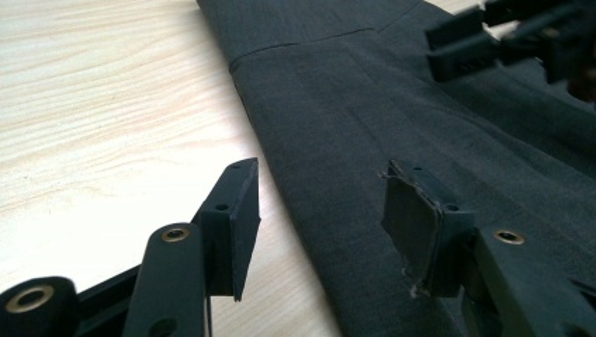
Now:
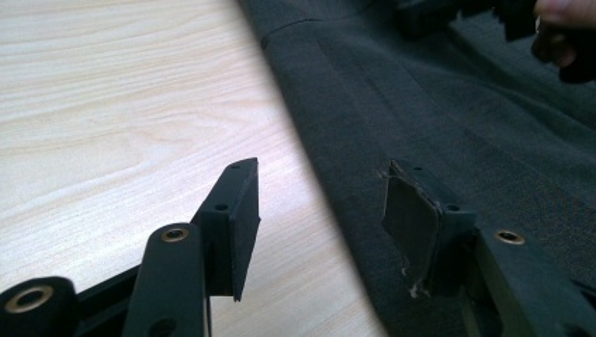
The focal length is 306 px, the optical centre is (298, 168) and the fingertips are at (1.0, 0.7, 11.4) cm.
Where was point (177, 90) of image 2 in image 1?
[130, 133]
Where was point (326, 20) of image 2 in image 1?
[303, 43]
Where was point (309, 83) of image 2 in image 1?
[287, 117]
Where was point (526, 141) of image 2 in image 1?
[509, 175]
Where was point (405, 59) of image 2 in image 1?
[387, 86]
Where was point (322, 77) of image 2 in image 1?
[301, 111]
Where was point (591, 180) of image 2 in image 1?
[579, 214]
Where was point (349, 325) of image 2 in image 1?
out of view
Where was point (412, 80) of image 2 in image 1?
[395, 109]
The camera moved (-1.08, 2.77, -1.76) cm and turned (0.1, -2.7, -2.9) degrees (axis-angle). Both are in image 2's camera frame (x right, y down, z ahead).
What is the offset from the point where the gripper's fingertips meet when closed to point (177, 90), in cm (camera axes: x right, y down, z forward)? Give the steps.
Same point in image 1: (130, 133)
Lens distortion: small
Corrected for the turn = (130, 133) rotated by (-0.1, 2.7, 2.9) degrees = (150, 126)
Parallax in y = 126 - 90 = 36 px
Pixels from centre = 126 - 168 = -42 px
Depth = (focal length * move down - pixels from centre * move ahead) / parallax = (306 * 2.77 - (-42) * (-1.76)) / 36 = (847.62 - 73.92) / 36 = 773.7 / 36 = 21.5 cm
Right of the camera = (x - centre x) * depth / focal length = (177 - 298) * 21.5 / 306 = -8.5 cm
Down from the camera = (y - centre y) * depth / focal length = (90 - 168) * 21.5 / 306 = -5.5 cm
Offset = (right, down, depth) - fingertips = (-8.5, -5.5, 21.5) - (1.0, 0.7, 11.4) = (-9.5, -6.2, 10.1) cm
Would the fingertips close on that exact spot? no
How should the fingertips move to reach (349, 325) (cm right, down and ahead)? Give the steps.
Same point in image 1: out of view, so can't triangulate
Estimated depth ≈ 14.5 cm
Right of the camera = (x - centre x) * depth / focal length = (349 - 298) * 14.5 / 306 = 2.4 cm
Down from the camera = (y - centre y) * depth / focal length = (325 - 168) * 14.5 / 306 = 7.4 cm
Offset = (right, down, depth) - fingertips = (2.4, 7.4, 14.5) - (1.0, 0.7, 11.4) = (1.4, 6.7, 3.1) cm
Would the fingertips close on that exact spot? no
